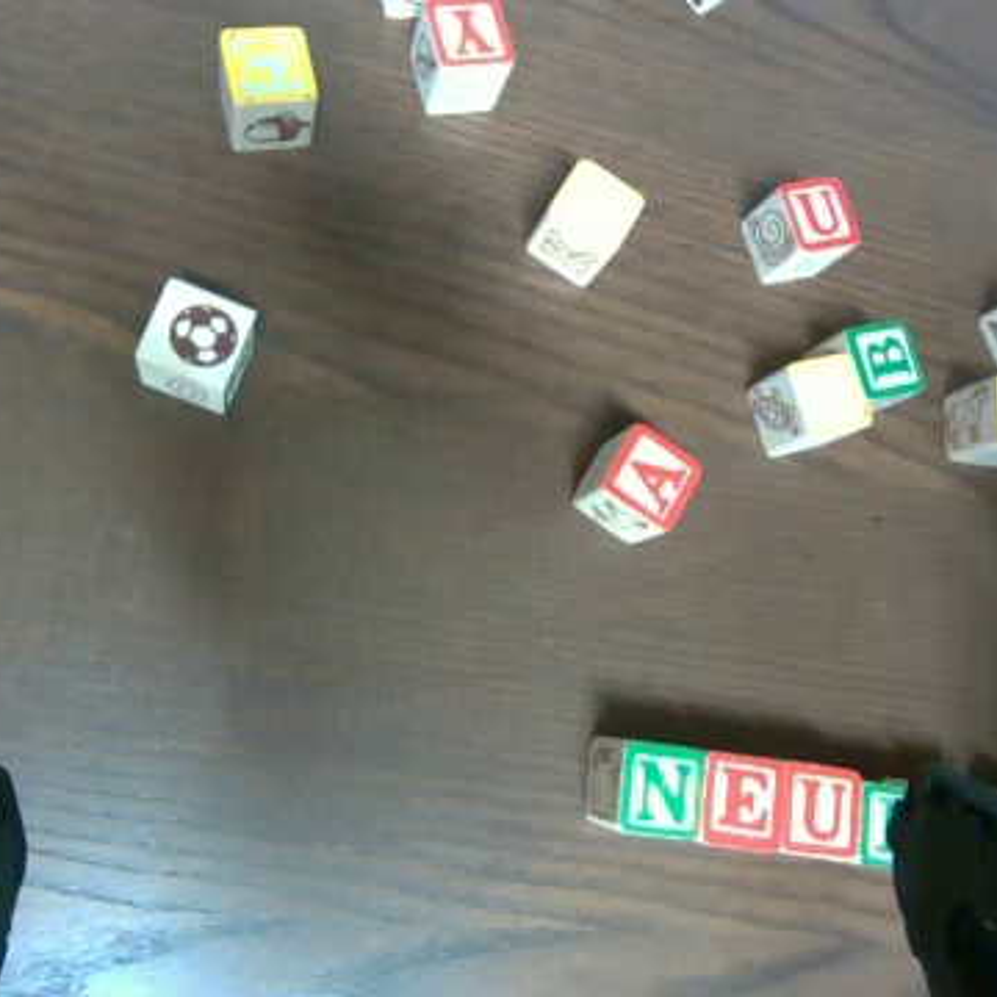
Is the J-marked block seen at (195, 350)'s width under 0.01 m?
No.

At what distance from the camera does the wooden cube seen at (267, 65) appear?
0.315 m.

